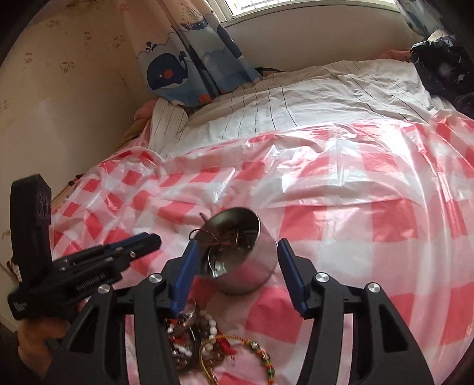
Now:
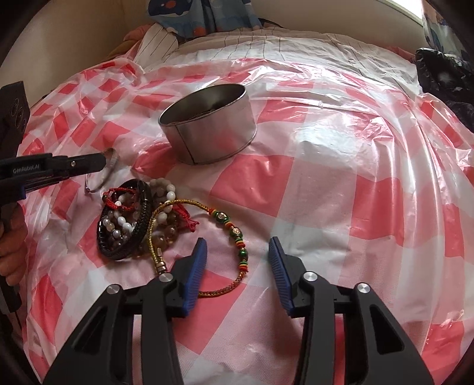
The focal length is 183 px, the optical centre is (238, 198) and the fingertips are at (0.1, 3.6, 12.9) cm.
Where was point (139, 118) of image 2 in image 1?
[168, 233]
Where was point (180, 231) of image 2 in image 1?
[225, 355]
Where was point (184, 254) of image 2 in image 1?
[230, 372]
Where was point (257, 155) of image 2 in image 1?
[280, 288]
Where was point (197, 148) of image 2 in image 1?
[228, 288]
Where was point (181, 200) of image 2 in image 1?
[221, 336]
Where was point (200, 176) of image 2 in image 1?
[234, 309]
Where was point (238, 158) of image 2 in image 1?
[263, 292]
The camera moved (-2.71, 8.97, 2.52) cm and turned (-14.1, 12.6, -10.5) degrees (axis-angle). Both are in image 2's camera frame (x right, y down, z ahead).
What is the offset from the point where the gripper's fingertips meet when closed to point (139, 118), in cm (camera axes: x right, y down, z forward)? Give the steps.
Match in image 1: (168, 233)
Lens distortion: too large to triangulate
Depth by eye ≈ 23.4 cm
Right of the camera ≈ -15.3 cm
Down from the camera ≈ -12.6 cm
From the fingertips = (right, down, depth) - fingertips = (-15.3, -12.6, 23.4) - (0.1, 3.6, 12.9) = (-15.4, -16.2, 10.5) cm
Would closing now pinch that exact spot? no
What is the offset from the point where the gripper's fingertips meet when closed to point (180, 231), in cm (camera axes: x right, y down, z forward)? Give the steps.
Match in image 1: (225, 355)
Lens distortion: too large to triangulate
Depth by eye ≈ 13.5 cm
Right of the camera = (x - centre x) * depth / focal length = (180 - 238) * 13.5 / 183 = -4.3 cm
Down from the camera = (y - centre y) * depth / focal length = (231 - 198) * 13.5 / 183 = 2.4 cm
From the fingertips = (right, down, depth) - fingertips = (-4.3, 2.4, 13.5) - (0.1, 3.6, 12.9) = (-4.4, -1.2, 0.6) cm
Would closing now pinch that exact spot? maybe
